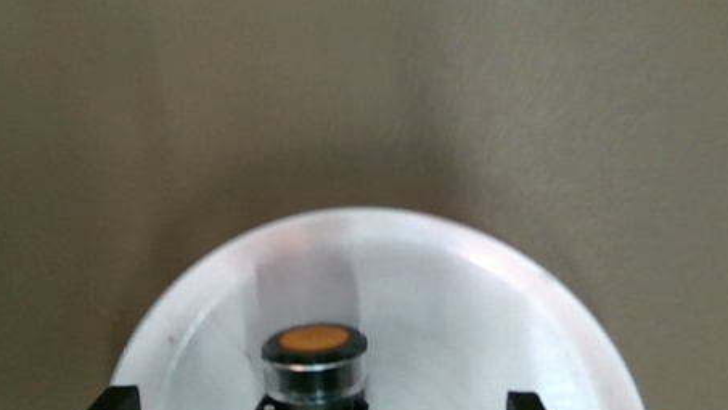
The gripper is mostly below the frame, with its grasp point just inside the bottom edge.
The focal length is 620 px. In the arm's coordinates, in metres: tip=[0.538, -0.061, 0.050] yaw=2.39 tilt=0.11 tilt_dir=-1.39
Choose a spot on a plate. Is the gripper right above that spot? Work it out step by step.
Plate: pixel (468, 322)
Going straight down, the gripper lands at: (337, 382)
Offset right in the image ≈ 0.040 m
Offset up in the image ≈ 0.010 m
Image right, in the arm's axes = (cos(yaw), sin(yaw)) = (cos(2.39), sin(2.39)) = (-0.731, 0.683)
Image up, in the arm's axes = (-sin(yaw), cos(yaw)) = (-0.683, -0.731)
Move = offset right · image right + offset up · image up = 0.040 · (-0.731, 0.683) + 0.010 · (-0.683, -0.731) = (-0.036, 0.020) m
Target = tip + move = (0.538, -0.061) + (-0.036, 0.020) = (0.502, -0.041) m
Distance to move = √((-0.036)² + 0.020²) = 0.041 m
Lined up (within 0.02 m)? 0.041 ≥ 0.02, so no
